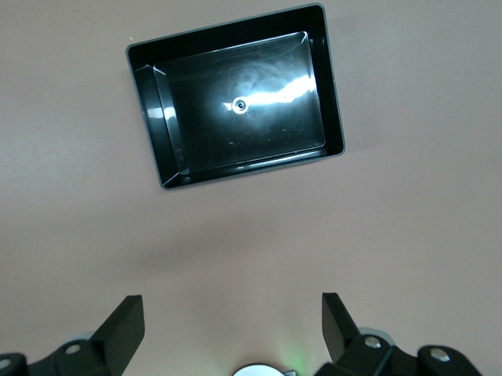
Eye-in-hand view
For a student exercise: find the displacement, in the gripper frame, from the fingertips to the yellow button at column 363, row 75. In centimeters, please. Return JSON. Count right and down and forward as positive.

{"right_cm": null, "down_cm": null, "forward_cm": null}

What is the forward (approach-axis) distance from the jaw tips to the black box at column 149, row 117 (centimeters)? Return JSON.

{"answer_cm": 38.7}

